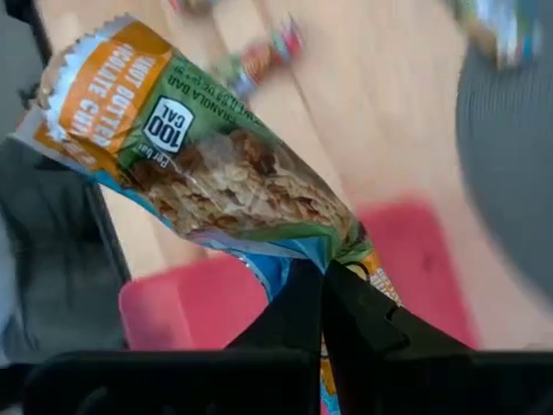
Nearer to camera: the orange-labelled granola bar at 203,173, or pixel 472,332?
I'd say the orange-labelled granola bar at 203,173.
